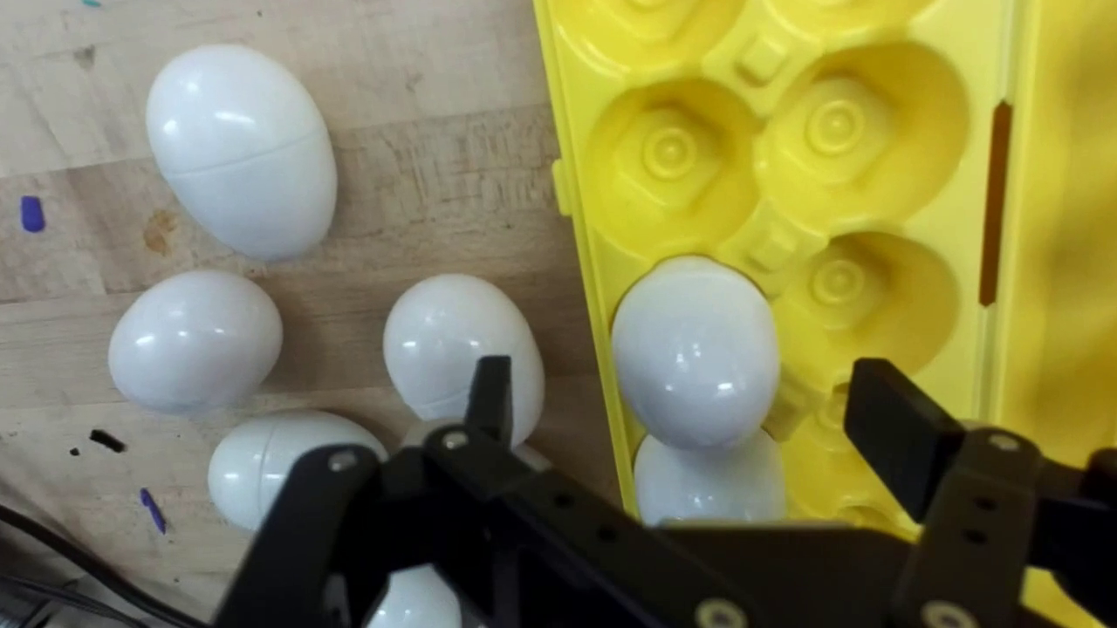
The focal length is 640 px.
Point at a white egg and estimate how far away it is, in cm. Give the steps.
Position in the image: (195, 343)
Endpoints: (178, 275), (210, 409)
Size in the image = √((210 - 178)² + (409 - 275)²) = 138 px
Real size ≈ 4.5 cm
Depth = focal length × real size / size in the image = 640 × 4.5 / 138 = 20.9 cm
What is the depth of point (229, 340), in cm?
20.2
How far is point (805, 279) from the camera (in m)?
0.20
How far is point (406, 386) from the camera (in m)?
0.19
